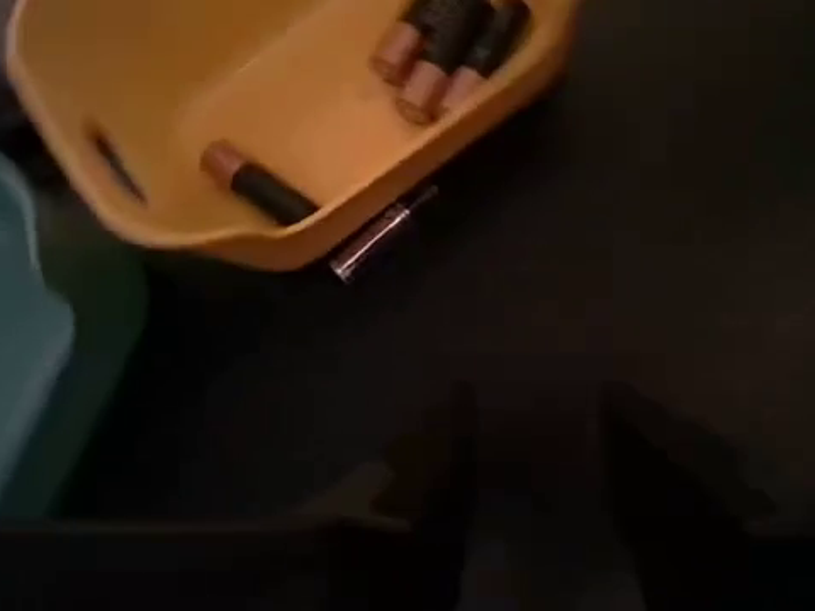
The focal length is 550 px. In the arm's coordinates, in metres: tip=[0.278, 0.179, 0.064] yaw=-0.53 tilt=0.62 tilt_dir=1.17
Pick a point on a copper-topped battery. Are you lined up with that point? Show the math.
Copper-topped battery: at (464, 33)
Going straight down, the gripper lands at: (533, 426)
Gap right in the picture ≈ -0.020 m
Gap up in the picture ≈ 0.130 m
Picture right, in the arm's axes = (cos(yaw), sin(yaw)) = (cos(-0.53), sin(-0.53)) = (0.863, -0.506)
Picture up, in the arm's axes = (-sin(yaw), cos(yaw)) = (0.506, 0.863)
Move = gap right × picture right + gap up × picture up = -0.020 × (0.863, -0.506) + 0.130 × (0.506, 0.863) = (0.049, 0.122) m
New position = tip + move = (0.278, 0.179) + (0.049, 0.122) = (0.327, 0.301) m
Length of the move = √(0.049² + 0.122²) = 0.131 m
Lined up (within 0.02 m)? 0.131 ≥ 0.02, so no
